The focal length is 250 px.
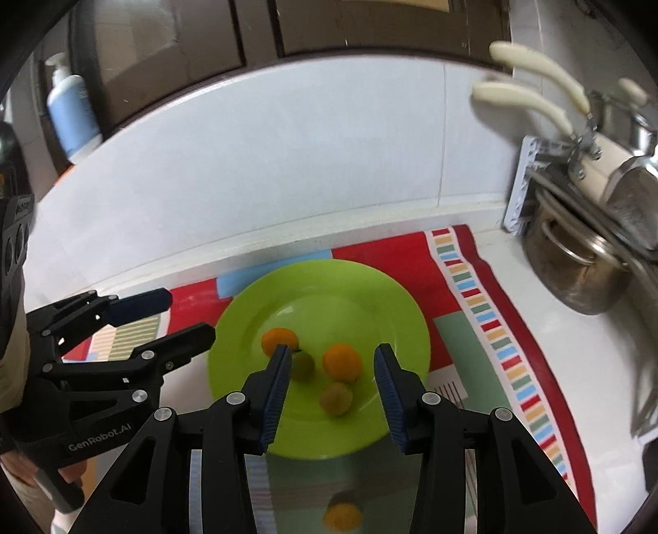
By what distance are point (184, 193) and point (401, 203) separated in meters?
0.271

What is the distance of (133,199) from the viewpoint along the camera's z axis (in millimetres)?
228

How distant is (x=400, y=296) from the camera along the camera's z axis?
0.257 metres

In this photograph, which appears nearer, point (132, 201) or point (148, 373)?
point (148, 373)

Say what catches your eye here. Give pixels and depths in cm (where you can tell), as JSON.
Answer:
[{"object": "patterned cloth", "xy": [472, 283], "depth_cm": 27.7}, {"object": "blue pump bottle", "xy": [71, 111]}, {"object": "white counter", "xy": [547, 341], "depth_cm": 20.6}, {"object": "steel pot", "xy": [583, 271]}]

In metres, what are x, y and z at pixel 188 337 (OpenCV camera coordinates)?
(-0.077, 0.029, 0.118)

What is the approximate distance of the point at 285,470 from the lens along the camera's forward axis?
168 millimetres

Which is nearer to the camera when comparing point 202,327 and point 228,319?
point 202,327

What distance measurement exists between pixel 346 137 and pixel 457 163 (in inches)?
5.99

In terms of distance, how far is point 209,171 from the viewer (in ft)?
0.773

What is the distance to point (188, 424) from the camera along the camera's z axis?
6.3 cm

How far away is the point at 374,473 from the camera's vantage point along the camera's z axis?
160 millimetres

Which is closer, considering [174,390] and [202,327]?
[202,327]

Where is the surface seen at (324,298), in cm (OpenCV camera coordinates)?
(-0.9, 1.7, 28.3)

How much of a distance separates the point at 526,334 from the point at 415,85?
11.80 inches

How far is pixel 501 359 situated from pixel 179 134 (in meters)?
0.406

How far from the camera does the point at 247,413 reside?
0.238ft

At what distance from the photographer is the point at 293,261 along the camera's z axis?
31.8 cm
